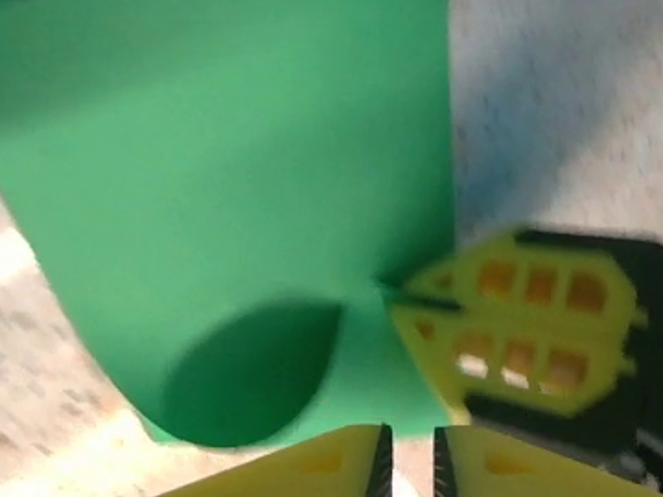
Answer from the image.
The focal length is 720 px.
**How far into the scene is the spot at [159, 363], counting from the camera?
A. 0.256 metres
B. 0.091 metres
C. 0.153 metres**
C

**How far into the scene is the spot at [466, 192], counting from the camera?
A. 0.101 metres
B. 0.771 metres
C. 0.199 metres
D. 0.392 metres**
C

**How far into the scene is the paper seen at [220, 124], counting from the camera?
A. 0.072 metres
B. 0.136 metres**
B

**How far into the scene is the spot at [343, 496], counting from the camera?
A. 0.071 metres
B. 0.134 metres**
A

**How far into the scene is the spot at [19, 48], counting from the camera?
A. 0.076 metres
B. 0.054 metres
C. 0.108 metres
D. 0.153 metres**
C

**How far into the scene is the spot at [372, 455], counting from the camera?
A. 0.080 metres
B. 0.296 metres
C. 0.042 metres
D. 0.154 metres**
A

